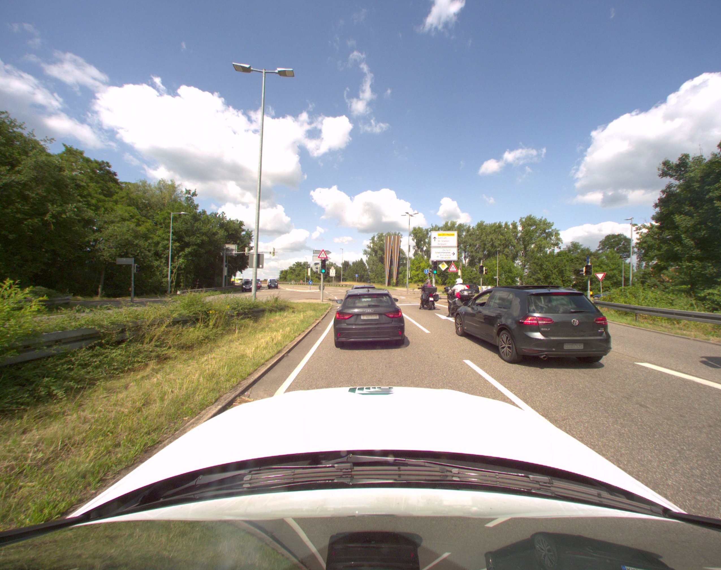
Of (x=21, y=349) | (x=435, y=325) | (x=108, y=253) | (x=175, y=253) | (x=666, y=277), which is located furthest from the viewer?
(x=666, y=277)

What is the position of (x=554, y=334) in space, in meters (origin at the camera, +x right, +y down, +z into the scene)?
(3.33, 0.83, 4.64)

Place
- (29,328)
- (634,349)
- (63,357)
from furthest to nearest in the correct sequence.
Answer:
1. (634,349)
2. (63,357)
3. (29,328)

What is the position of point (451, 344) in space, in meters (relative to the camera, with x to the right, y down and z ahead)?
(2.24, 1.46, 6.71)

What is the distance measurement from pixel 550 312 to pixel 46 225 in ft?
74.7

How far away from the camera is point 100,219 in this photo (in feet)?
75.7

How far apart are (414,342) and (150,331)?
545 centimetres

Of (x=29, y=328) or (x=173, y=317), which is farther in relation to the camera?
(x=173, y=317)

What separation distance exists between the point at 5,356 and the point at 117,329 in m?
1.48

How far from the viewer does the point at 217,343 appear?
5995 mm

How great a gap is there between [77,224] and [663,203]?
39858 mm

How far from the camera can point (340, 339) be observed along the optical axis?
631 cm

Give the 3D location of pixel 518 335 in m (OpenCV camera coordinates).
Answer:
(2.84, 0.89, 4.85)

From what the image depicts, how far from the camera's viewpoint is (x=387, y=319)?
6.40 metres

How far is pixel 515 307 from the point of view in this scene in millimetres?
5151

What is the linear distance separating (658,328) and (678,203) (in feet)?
60.9

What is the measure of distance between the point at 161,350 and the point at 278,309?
26.3 ft

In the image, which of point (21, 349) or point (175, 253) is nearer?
point (21, 349)

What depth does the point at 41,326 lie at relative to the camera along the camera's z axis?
10.7 ft

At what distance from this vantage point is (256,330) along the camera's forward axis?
7.86 m

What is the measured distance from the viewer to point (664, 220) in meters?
25.2

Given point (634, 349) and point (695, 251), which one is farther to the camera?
point (695, 251)

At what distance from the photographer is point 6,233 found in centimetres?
1355
